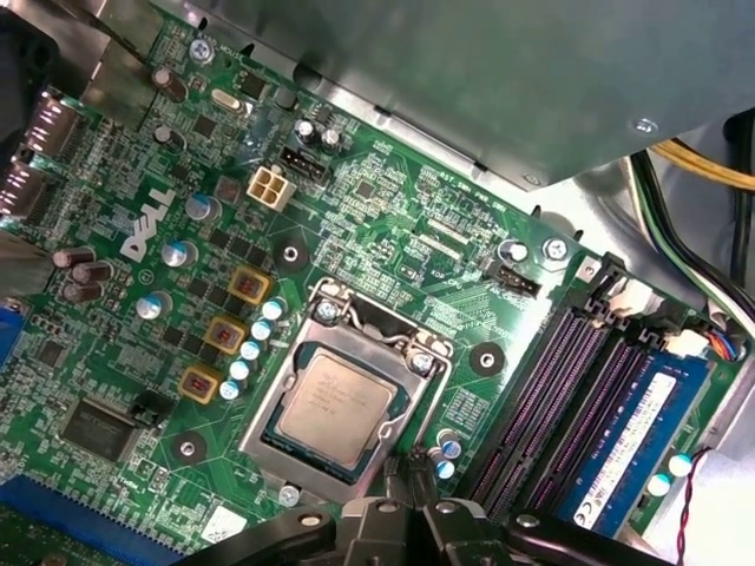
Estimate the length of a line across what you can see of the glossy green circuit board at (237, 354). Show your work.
True span ≈ 15.8 cm
Opposite edges: (141, 531), (364, 125)
Apparent span = sqrt((364 - 141)^2 + (531 - 125)^2) = 463 px
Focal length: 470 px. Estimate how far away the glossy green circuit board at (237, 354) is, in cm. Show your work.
Distance = focal length * true span / apparent span = 470 * 15.8 / 463 = 16.0 cm
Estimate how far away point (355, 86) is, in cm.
15.4
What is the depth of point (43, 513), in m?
0.149
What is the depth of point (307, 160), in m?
0.146
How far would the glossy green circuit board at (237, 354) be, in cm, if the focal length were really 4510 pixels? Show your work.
Distance = focal length * true span / apparent span = 4510 * 15.8 / 463 = 153.9 cm
